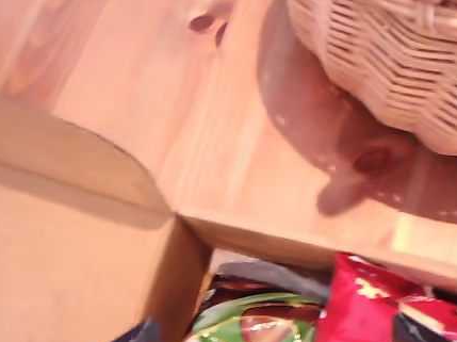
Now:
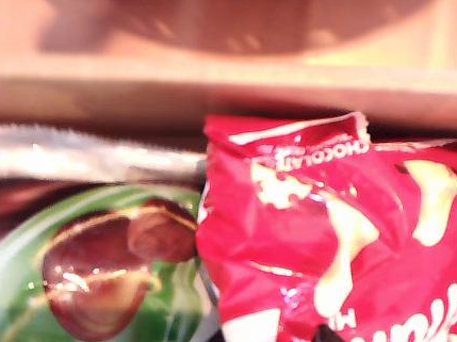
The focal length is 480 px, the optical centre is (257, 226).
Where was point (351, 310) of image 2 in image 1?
out of view
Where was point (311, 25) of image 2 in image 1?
out of view
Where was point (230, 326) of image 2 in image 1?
moved
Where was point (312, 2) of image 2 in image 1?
out of view
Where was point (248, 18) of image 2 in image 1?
[454, 198]
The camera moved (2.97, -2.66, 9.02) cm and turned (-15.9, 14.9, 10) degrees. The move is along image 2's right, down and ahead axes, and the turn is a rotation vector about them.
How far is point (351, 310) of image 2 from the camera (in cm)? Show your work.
In image 1: out of view, so can't triangulate
Estimated depth: about 12.0 cm
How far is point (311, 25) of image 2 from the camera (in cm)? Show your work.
In image 1: out of view, so can't triangulate
Estimated depth: about 17.1 cm
